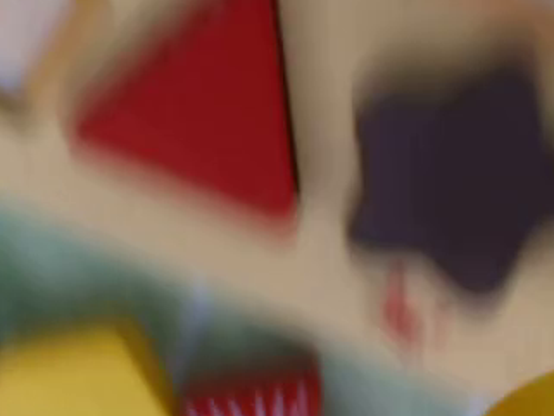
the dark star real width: 33 millimeters
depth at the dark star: 160 millimeters
